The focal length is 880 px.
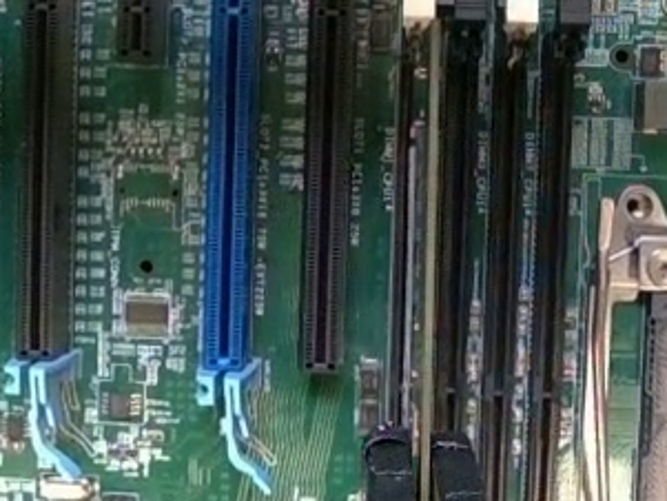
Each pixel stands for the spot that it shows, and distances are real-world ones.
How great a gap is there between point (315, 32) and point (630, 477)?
11.8 centimetres

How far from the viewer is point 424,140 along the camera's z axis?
18.7 cm

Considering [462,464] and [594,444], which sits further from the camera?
[594,444]

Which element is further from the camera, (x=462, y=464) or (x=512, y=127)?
(x=512, y=127)

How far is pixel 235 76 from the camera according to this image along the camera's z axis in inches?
7.17

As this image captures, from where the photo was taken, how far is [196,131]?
0.191m

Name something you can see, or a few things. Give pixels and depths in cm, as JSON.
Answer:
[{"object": "green motherboard", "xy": [145, 236], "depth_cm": 19.4}, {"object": "white latch", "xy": [413, 1], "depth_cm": 16.9}]

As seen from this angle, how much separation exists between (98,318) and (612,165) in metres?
0.118

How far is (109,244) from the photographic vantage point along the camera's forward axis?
0.194 meters

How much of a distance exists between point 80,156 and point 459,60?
0.280 ft

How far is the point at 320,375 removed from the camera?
0.639 ft

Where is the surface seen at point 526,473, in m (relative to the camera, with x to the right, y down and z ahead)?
(0.042, 0.048, 0.192)

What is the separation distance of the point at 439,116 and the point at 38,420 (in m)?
0.105

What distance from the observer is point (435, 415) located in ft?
0.624

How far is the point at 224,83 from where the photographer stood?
0.599 feet

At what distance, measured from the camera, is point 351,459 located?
196mm

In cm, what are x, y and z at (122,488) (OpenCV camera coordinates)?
(-4.7, 5.3, 19.9)
